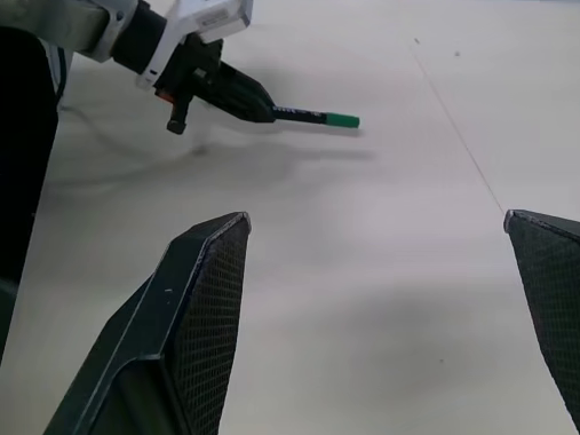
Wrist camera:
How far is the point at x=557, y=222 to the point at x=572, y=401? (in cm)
3.2
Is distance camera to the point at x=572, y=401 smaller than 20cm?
yes
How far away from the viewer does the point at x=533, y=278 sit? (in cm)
8.8
